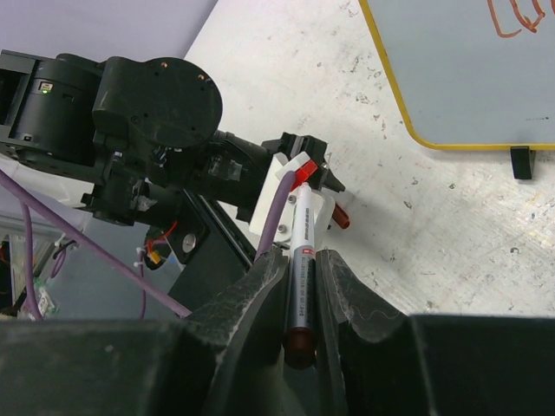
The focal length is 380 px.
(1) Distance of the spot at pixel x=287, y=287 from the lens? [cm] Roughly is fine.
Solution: 12
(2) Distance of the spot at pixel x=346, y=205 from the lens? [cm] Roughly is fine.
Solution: 41
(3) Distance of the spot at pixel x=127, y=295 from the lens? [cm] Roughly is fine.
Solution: 65
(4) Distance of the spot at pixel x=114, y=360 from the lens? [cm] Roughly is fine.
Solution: 3
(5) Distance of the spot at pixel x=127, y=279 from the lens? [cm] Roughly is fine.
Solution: 67
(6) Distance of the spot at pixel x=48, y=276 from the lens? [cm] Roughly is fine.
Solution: 92
